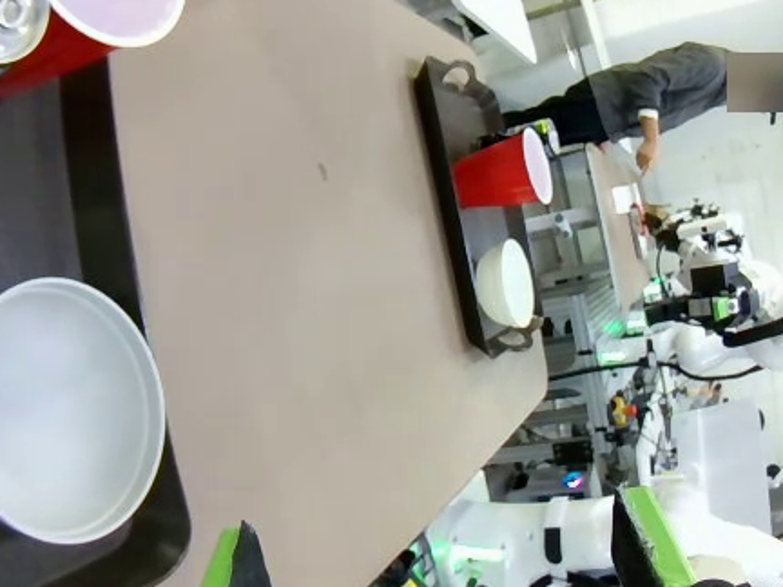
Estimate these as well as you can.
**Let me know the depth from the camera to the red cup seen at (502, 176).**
81.5 cm

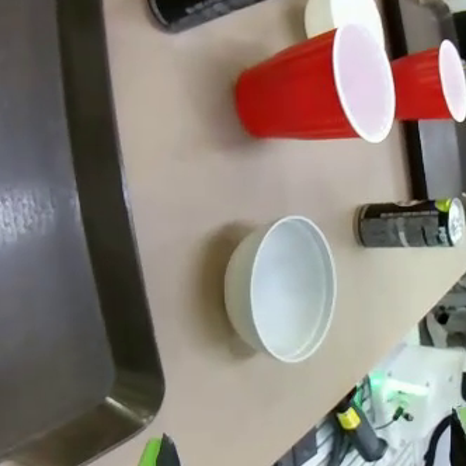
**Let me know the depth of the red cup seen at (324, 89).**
34.5 cm

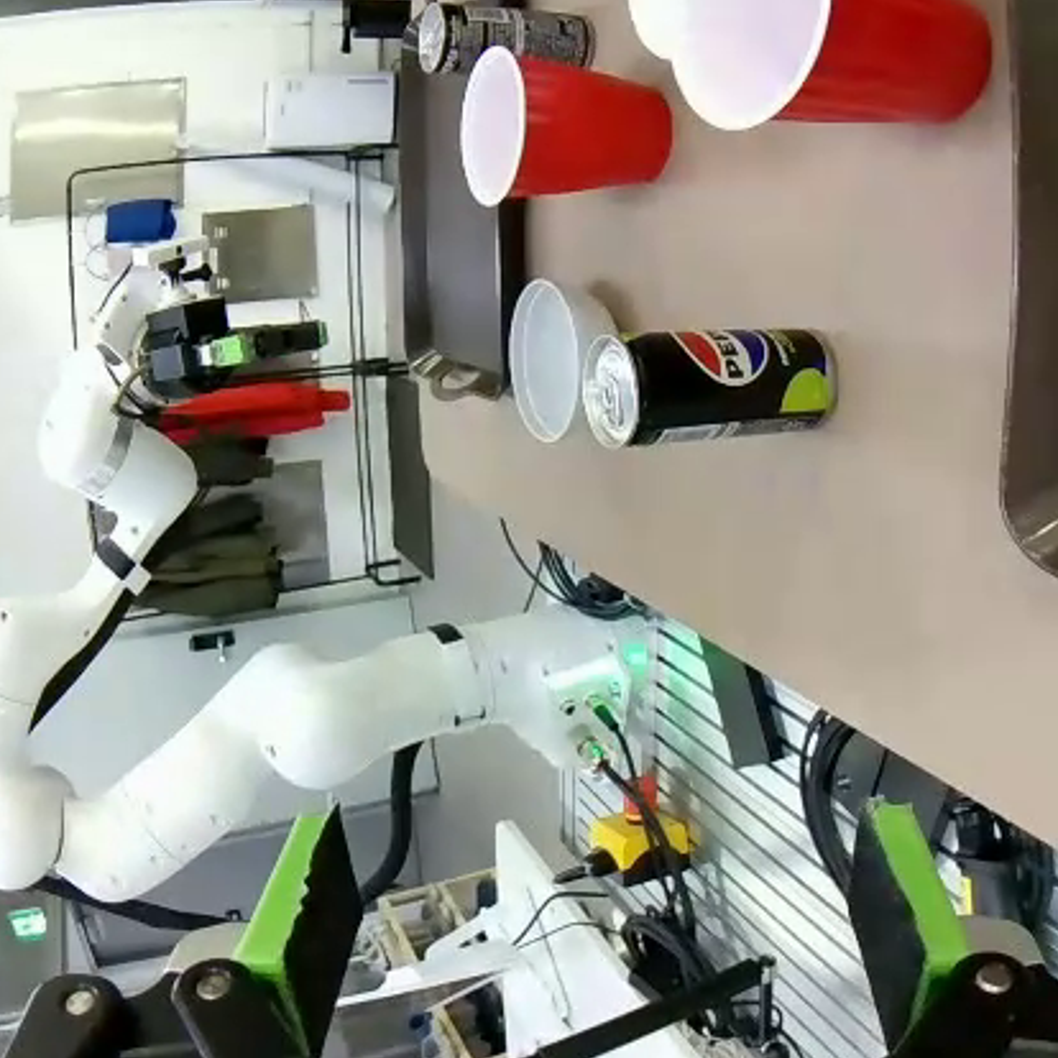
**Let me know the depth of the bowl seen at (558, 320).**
61.3 cm

